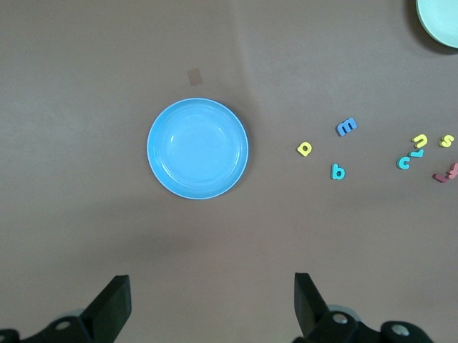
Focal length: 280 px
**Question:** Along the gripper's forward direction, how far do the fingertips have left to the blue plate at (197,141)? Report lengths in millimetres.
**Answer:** 404 millimetres

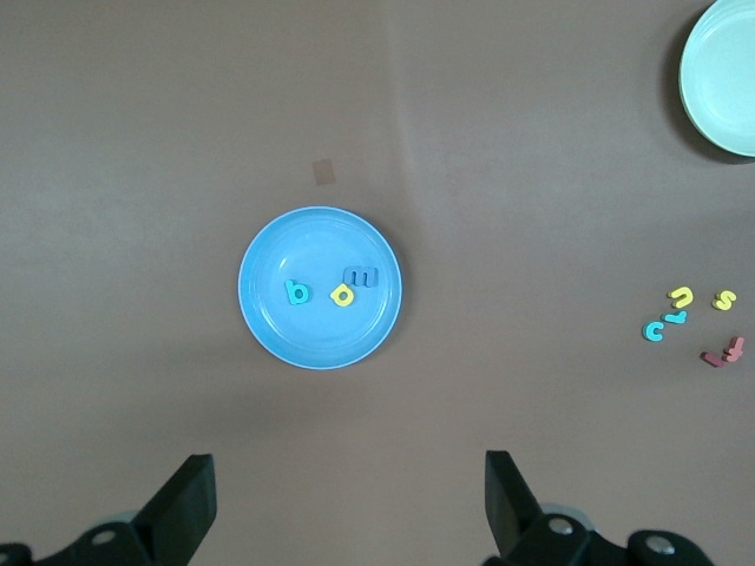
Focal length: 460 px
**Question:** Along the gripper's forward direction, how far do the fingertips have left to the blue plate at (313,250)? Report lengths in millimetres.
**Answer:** 411 millimetres

